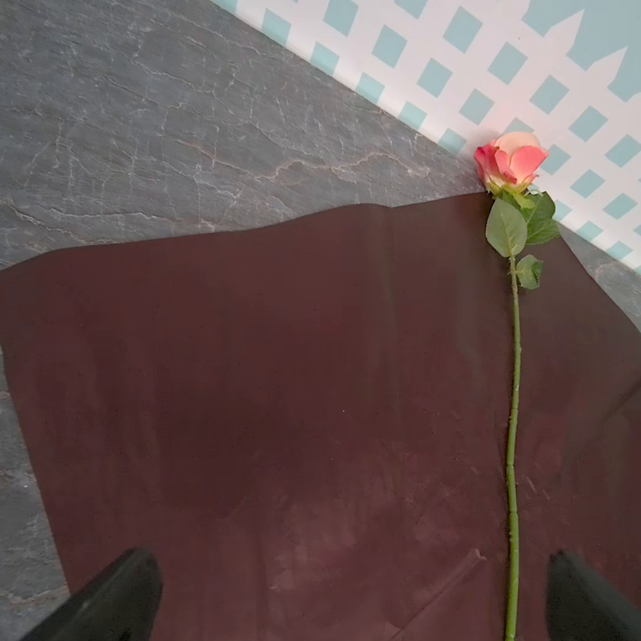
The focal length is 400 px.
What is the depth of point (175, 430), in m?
0.229
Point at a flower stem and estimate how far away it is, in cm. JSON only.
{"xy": [510, 455], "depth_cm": 32.2}
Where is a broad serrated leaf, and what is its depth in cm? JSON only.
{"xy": [506, 232], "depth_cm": 41.7}
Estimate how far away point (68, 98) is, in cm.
28.8
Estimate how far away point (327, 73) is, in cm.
43.6
